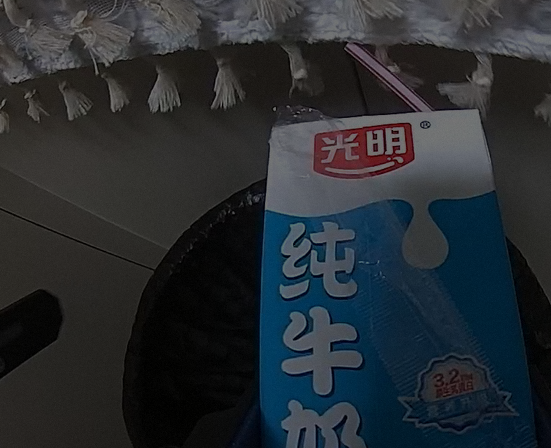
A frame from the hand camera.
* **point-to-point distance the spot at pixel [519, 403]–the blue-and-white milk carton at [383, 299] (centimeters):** 3.9
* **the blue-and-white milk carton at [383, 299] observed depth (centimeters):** 9.9
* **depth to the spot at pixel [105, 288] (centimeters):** 64.2
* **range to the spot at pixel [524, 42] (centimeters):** 10.2
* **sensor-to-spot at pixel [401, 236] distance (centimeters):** 10.6
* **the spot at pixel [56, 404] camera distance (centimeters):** 54.3
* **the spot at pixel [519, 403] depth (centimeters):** 7.8
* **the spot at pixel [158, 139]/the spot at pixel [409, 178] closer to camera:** spot at pixel [409, 178]
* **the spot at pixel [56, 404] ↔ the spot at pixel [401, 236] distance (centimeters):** 61.4
